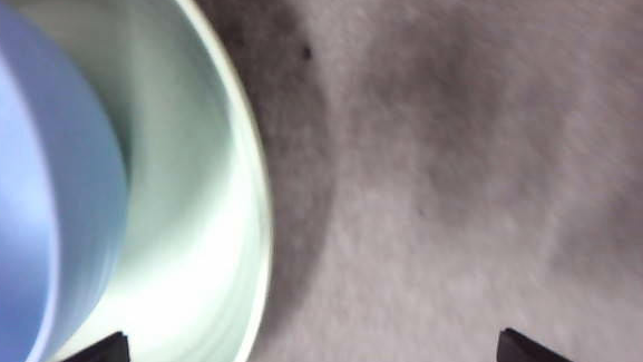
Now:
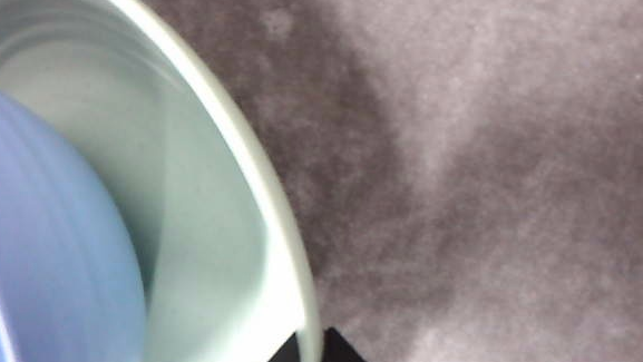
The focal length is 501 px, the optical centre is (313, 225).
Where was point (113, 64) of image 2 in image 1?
out of view
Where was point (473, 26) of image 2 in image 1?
out of view
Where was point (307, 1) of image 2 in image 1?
out of view
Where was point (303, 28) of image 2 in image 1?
out of view
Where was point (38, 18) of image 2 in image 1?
out of view
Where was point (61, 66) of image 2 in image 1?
out of view
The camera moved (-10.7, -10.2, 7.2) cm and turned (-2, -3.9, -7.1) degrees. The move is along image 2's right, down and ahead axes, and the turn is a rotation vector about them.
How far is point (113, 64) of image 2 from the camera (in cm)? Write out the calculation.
In image 1: out of view, so can't triangulate
Depth by eye ≈ 14.0 cm
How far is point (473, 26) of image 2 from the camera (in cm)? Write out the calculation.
In image 1: out of view, so can't triangulate
Depth by eye ≈ 10.9 cm
